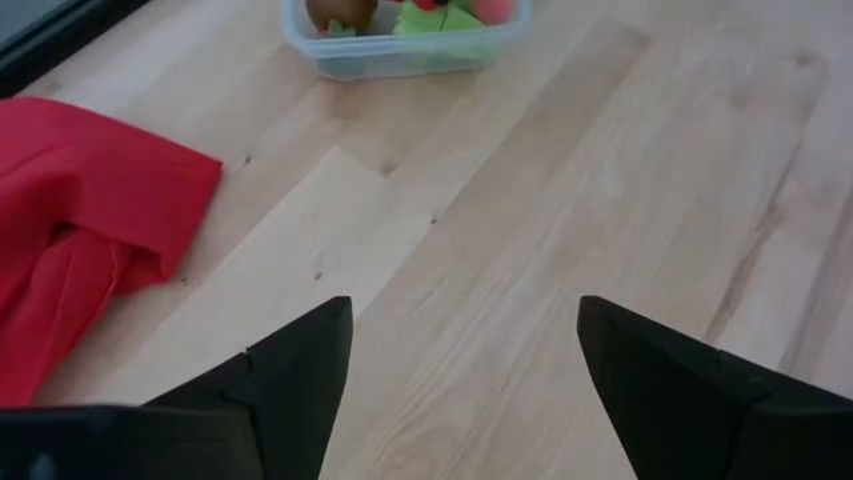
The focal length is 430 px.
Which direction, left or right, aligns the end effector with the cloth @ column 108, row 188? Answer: left
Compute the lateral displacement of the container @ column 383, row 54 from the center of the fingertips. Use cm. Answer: left 4 cm
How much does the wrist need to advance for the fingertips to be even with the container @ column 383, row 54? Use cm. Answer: roughly 22 cm
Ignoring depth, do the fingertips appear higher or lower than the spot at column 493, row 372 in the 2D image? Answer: higher
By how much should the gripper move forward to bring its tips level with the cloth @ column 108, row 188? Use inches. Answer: roughly 6 in
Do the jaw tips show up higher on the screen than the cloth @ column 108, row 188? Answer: no
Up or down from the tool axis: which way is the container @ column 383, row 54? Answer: up
